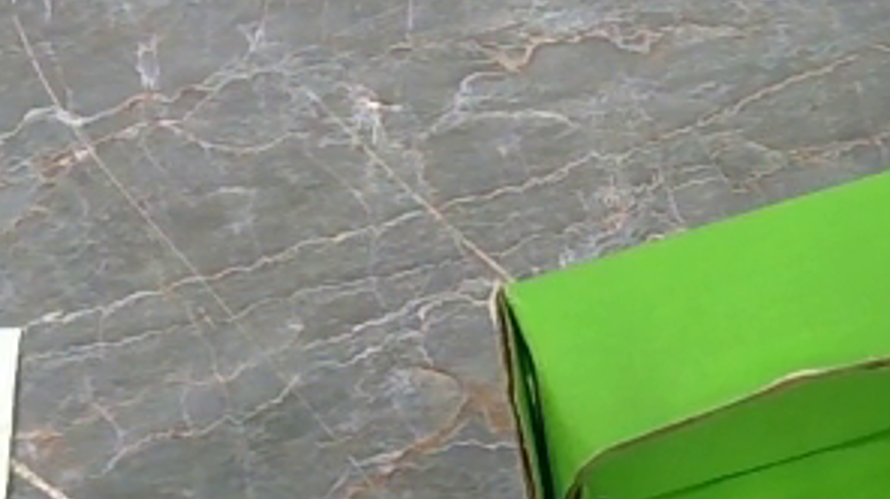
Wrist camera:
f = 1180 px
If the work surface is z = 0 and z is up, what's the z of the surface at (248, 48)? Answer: 0 mm
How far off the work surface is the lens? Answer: 183 mm
